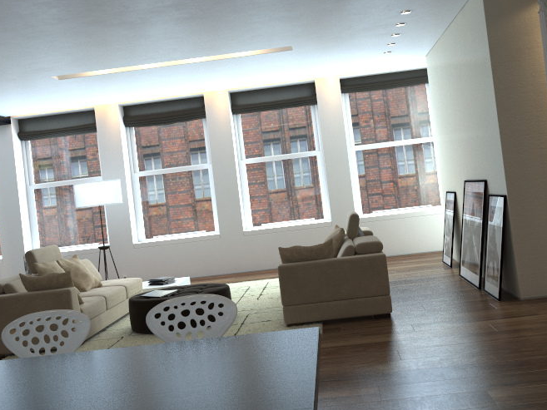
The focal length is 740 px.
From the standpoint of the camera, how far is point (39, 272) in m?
7.82

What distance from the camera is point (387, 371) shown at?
195 inches

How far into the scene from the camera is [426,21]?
8.29m

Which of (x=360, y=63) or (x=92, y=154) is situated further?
(x=92, y=154)

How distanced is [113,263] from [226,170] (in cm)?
234

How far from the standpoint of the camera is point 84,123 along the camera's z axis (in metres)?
12.5

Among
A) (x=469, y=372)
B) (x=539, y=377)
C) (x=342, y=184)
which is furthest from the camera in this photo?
(x=342, y=184)

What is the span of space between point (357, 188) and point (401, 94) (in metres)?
1.74

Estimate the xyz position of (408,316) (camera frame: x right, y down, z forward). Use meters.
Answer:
(1.23, 1.01, 6.77)

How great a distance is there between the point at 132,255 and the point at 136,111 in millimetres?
2437

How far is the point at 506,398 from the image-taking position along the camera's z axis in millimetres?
4089

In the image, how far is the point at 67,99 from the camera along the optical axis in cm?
1105

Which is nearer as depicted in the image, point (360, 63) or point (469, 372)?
point (469, 372)

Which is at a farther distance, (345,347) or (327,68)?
(327,68)

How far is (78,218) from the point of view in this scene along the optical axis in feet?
41.5

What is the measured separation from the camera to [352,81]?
40.0 ft

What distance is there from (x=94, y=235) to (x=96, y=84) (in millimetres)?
3464

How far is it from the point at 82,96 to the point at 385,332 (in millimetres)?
6642

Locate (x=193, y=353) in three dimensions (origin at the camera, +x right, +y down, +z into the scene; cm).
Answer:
(-29, 54, 272)

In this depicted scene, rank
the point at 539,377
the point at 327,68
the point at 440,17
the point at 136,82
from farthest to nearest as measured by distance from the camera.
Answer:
the point at 327,68 → the point at 136,82 → the point at 440,17 → the point at 539,377

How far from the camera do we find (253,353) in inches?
102

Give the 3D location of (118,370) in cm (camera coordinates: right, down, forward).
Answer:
(-53, 57, 258)

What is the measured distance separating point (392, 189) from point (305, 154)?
5.14ft
